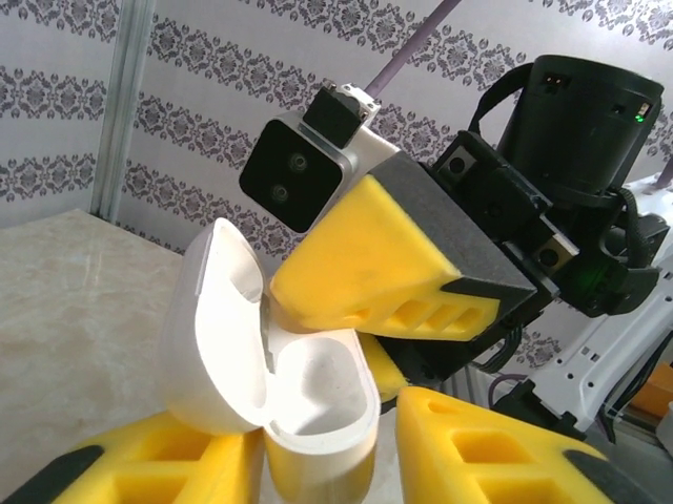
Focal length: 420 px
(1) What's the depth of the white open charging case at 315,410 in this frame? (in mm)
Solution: 77
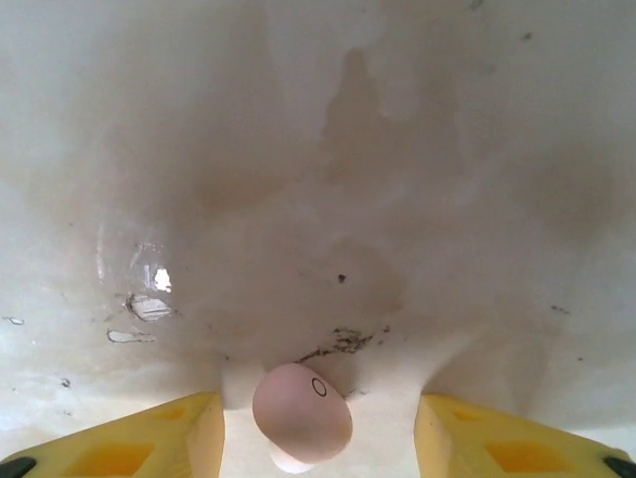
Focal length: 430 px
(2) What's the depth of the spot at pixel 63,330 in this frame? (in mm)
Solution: 89
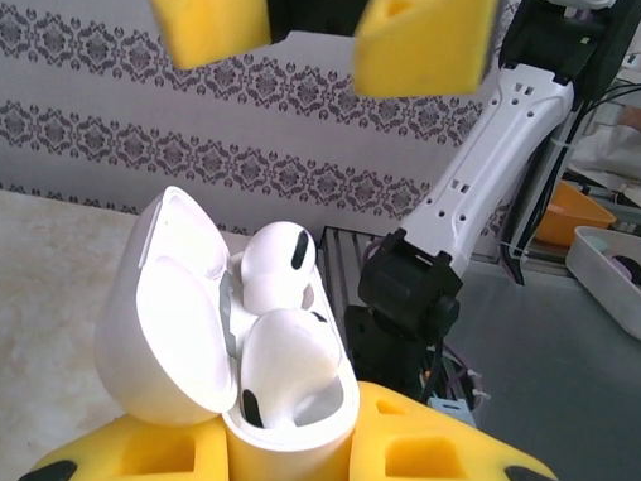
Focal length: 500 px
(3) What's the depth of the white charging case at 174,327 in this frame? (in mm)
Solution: 68
